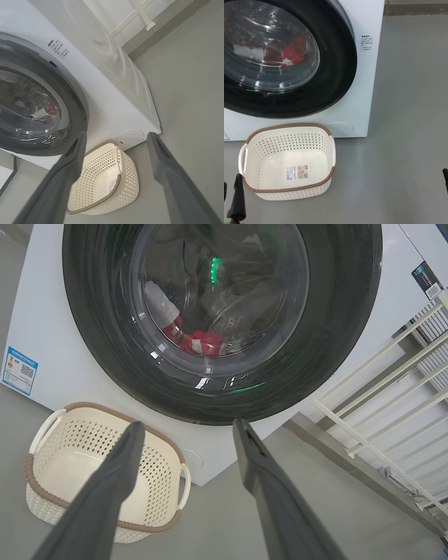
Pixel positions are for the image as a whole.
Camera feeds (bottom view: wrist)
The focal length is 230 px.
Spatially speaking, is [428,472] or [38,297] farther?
[428,472]

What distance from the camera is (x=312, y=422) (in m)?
1.682

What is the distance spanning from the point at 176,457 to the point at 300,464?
36.00 inches

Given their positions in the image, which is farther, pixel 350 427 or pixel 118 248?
pixel 350 427

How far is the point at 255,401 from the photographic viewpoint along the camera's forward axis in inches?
17.24

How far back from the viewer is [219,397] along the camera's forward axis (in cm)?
43.8

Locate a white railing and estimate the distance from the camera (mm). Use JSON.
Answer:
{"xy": [401, 410], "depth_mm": 1592}

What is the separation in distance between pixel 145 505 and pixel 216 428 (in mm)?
236

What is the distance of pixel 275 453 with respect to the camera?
115.0cm

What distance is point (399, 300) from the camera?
38.9 centimetres

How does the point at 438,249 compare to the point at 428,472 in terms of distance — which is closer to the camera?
the point at 438,249

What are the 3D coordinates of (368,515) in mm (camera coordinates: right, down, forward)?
(819, 702, 1381)

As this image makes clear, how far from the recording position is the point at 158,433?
1.706 feet

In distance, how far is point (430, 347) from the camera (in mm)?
1365

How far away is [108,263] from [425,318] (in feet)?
5.084

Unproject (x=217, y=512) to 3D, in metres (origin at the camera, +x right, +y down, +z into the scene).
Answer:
(-0.018, 0.340, 0.644)

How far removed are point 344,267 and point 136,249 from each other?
309mm

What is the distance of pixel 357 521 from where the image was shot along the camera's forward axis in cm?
123.4
